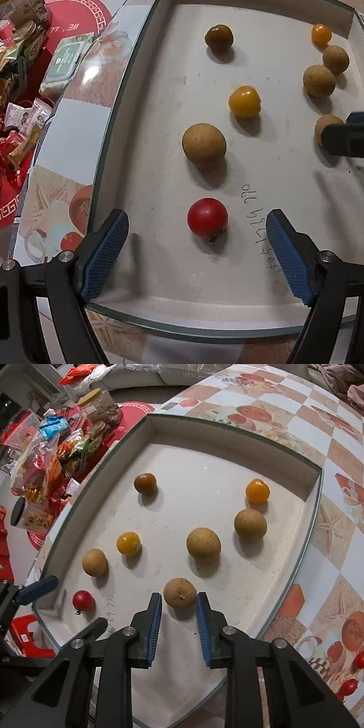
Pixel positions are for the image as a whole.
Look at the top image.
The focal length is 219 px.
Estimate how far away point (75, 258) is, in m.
0.069
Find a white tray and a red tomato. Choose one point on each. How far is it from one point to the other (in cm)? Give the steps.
White tray: at (266, 266), depth ≈ 12.2 cm
Red tomato: at (207, 218), depth ≈ 11.1 cm
Difference in the image plane ≈ 5.4 cm
Depth difference = 12.2 - 11.1 = 1.1 cm
Straight-line distance = √(difference in the image plane² + depth difference²) = √(5.4² + 1.1²) = 5.5 cm
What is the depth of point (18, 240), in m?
0.126
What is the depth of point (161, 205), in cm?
13.3
